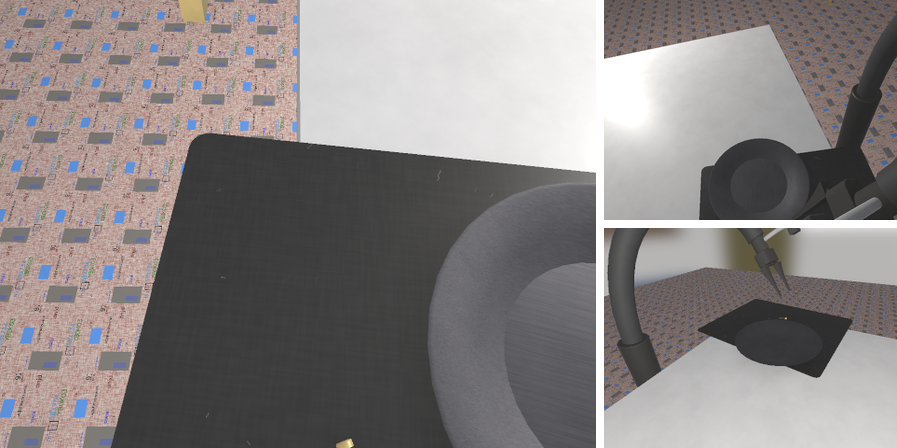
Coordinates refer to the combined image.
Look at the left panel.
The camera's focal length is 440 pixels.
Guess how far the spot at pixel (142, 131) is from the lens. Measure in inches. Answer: 58.4 inches.
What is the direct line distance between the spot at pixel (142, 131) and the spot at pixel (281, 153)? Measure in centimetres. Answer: 127.4 centimetres.
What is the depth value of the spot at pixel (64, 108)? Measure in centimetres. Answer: 151.5 centimetres.
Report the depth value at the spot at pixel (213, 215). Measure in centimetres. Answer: 31.6 centimetres.
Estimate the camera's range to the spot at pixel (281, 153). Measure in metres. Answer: 0.342 metres.
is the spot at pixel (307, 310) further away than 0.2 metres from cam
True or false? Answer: True.
